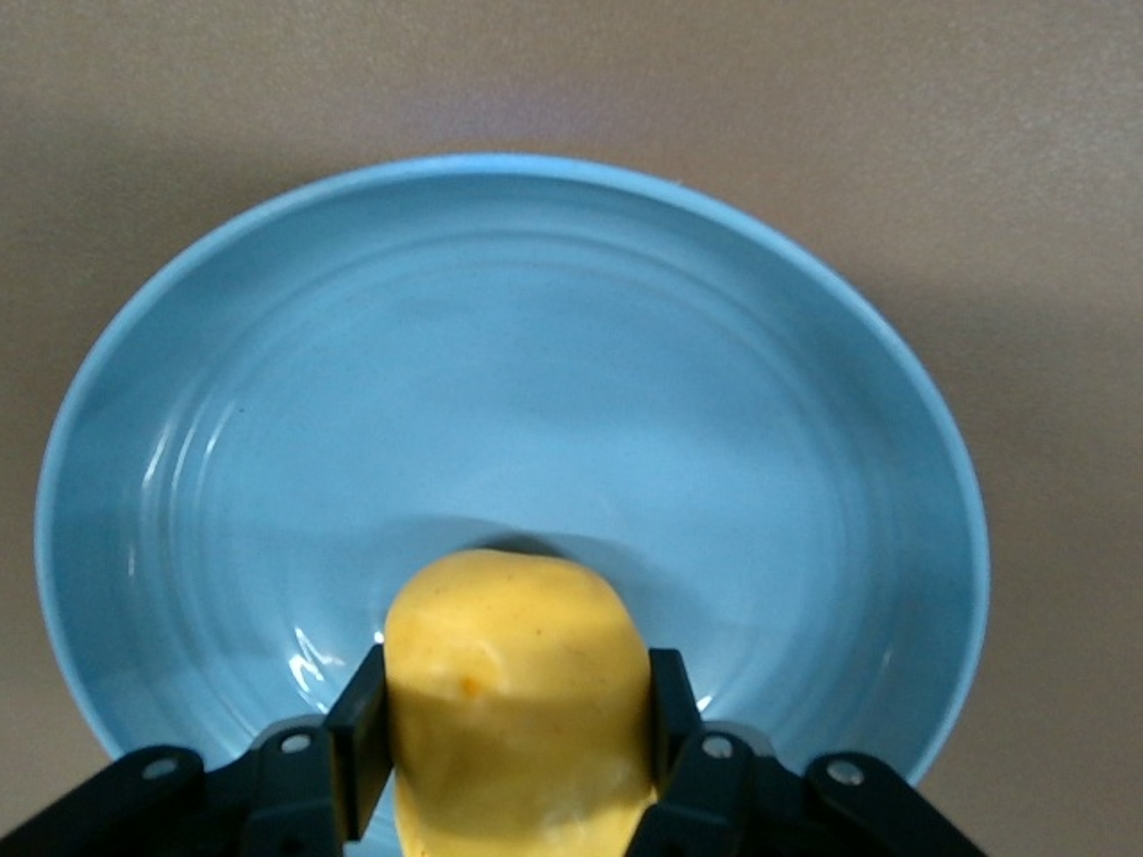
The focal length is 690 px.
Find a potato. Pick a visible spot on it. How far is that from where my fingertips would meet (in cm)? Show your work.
Where the fingertips would meet: at (530, 682), depth ≈ 16.4 cm
Potato: at (520, 706), depth ≈ 12.7 cm
Forward = object depth - fingertip depth = 12.7 - 16.4 = -3.7 cm
Right of the fingertips ≈ 0.1 cm
Down from the fingertips ≈ -0.9 cm
Total distance = √(forward² + right² + down²) = √((-3.7)² + 0.1² + (-0.9)²) = 3.8 cm
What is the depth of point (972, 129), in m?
0.13
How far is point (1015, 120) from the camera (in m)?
0.13
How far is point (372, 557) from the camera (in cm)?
15.9
